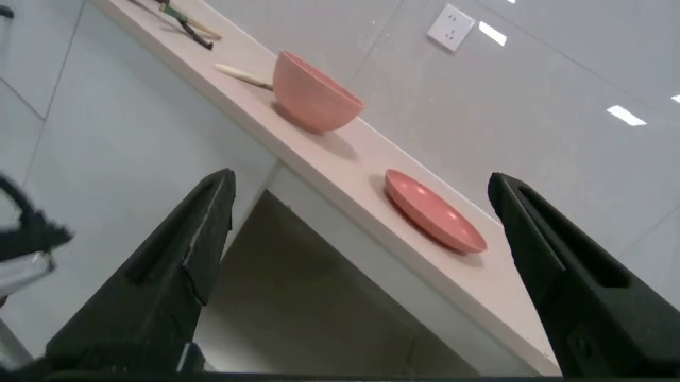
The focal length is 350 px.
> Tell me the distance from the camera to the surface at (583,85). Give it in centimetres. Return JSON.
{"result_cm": 80.8}
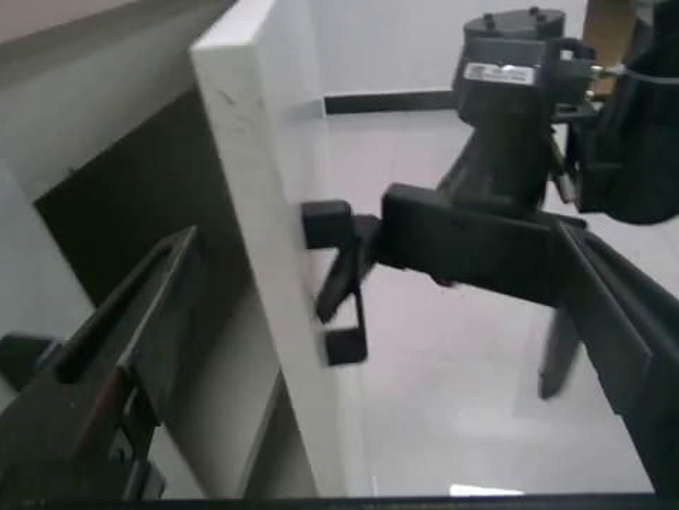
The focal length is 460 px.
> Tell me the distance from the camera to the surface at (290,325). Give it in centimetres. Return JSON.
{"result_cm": 19.2}
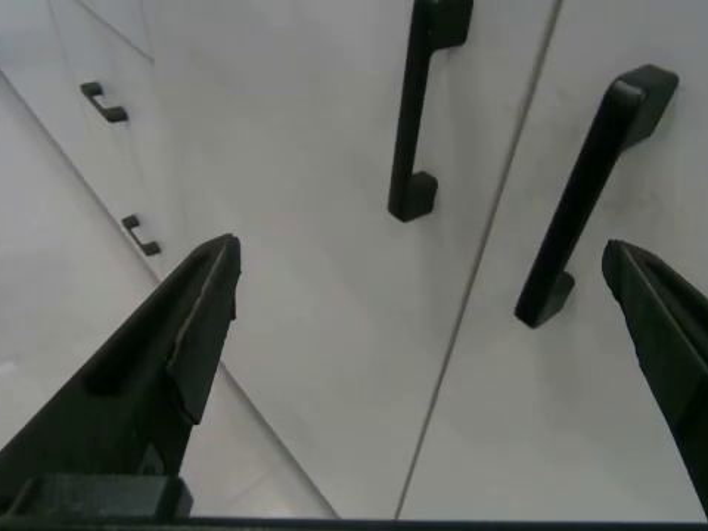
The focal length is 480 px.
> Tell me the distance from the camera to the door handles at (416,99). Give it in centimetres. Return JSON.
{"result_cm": 19.6}
